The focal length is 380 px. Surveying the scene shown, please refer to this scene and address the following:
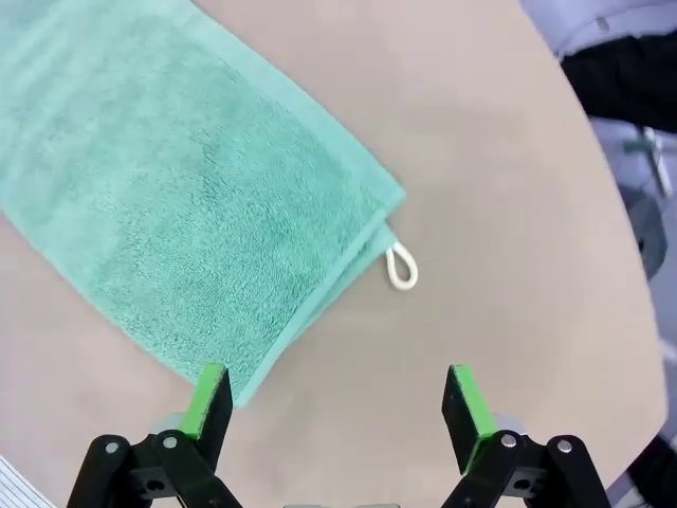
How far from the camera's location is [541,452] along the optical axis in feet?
0.286

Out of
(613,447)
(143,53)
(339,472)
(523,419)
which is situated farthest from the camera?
(613,447)

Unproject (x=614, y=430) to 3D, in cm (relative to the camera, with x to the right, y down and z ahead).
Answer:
(31.9, 19.7, 33.3)

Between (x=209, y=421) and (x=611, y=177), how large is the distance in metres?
0.338

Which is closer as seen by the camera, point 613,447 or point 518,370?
point 518,370

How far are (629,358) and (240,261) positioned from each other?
38.9 cm

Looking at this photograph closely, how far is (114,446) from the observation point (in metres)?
0.083

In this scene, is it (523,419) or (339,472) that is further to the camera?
(523,419)

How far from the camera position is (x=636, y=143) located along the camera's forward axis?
119.5 cm

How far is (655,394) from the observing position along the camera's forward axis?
344 millimetres

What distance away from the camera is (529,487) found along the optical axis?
0.083 m

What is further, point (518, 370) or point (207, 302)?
point (518, 370)

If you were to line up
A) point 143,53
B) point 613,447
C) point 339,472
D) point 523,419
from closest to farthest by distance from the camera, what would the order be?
1. point 143,53
2. point 339,472
3. point 523,419
4. point 613,447

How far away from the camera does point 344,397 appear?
25.6 cm

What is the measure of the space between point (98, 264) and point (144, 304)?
1.58 inches

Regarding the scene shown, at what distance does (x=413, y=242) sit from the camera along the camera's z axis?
242 mm

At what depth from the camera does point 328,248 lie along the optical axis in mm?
232

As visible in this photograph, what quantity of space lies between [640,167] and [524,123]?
163.6 centimetres

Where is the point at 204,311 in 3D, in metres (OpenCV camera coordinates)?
(-0.084, 0.031, 0.227)

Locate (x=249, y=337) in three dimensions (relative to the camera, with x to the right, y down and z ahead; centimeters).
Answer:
(-5.8, 4.8, 23.5)

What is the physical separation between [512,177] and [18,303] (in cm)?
36.4

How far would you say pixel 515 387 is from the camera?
0.283m

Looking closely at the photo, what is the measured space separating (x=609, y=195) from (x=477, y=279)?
0.151 m
